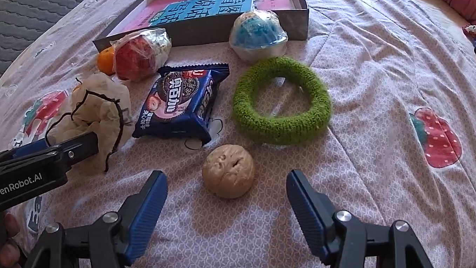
How wide is the wrinkled tan walnut where the fingers would close on it? Round it. Tell me briefly.

In reality, the wrinkled tan walnut is 0.03 m wide.

